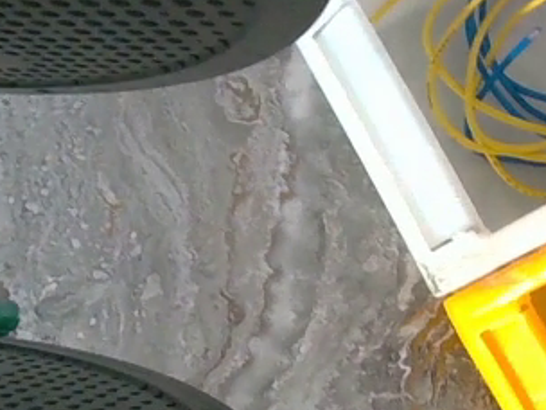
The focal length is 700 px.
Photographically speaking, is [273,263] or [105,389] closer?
[105,389]

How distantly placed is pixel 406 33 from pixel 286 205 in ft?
0.27

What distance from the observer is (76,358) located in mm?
117

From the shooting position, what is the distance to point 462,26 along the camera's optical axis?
0.28 meters

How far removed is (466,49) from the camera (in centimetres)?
27.9

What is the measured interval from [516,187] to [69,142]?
0.18 metres

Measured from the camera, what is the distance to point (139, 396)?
0.11 m

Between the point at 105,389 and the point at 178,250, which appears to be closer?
the point at 105,389

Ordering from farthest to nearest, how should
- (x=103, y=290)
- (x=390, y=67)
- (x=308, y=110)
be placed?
1. (x=308, y=110)
2. (x=103, y=290)
3. (x=390, y=67)

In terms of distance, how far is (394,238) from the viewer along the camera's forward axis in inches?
11.01

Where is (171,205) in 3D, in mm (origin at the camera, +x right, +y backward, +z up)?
(-40, -281, -1)

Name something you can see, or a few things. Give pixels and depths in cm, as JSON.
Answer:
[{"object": "yellow tray", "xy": [527, 391], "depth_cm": 22.9}]

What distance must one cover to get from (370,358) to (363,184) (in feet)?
0.23

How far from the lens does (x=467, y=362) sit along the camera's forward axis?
267 mm

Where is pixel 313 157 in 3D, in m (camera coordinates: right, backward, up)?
(0.016, -0.288, 0.019)

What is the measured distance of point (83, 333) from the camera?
0.874 feet

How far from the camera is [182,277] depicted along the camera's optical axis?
0.896 feet

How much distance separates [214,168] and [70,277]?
71mm
